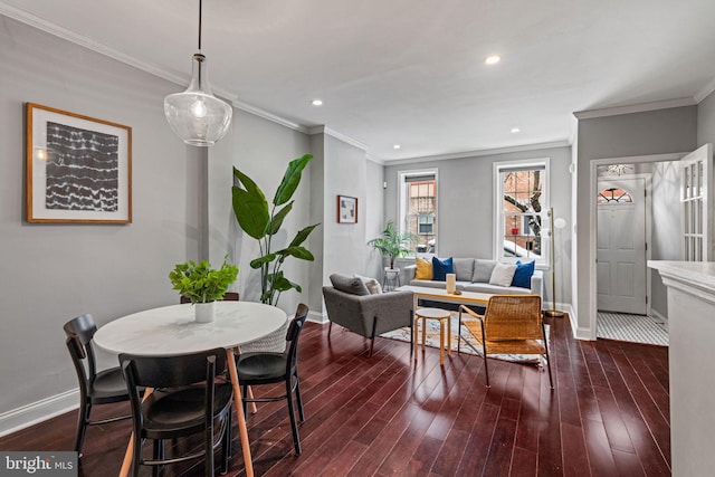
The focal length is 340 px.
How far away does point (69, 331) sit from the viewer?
1791 millimetres

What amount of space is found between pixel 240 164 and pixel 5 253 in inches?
86.7

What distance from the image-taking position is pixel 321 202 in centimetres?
483

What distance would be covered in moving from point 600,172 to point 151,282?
20.9ft

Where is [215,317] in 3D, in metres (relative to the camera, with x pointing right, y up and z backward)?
(-0.93, -0.52, -2.19)

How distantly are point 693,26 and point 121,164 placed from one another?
14.5 ft

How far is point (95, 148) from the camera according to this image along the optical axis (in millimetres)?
2609

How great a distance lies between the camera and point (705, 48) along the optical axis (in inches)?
104

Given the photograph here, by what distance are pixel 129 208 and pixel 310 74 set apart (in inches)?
78.4

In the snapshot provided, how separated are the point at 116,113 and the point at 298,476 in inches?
118

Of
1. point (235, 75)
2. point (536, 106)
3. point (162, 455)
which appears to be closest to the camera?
point (162, 455)

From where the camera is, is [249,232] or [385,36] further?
[249,232]

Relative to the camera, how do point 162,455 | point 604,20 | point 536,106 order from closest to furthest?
point 162,455 < point 604,20 < point 536,106

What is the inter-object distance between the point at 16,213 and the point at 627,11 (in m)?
4.27

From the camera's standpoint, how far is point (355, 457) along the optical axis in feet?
6.51

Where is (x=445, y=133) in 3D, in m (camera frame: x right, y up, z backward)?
(1.33, 1.60, -5.10)

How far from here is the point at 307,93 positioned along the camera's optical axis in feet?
11.9

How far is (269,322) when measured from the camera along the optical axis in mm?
2062

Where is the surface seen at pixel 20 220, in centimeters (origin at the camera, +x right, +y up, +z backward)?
(-229, 12, -228)

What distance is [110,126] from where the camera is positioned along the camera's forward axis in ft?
8.84

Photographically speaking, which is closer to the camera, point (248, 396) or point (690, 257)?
point (248, 396)

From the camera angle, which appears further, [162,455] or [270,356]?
[270,356]

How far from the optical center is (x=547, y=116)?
4.30 m
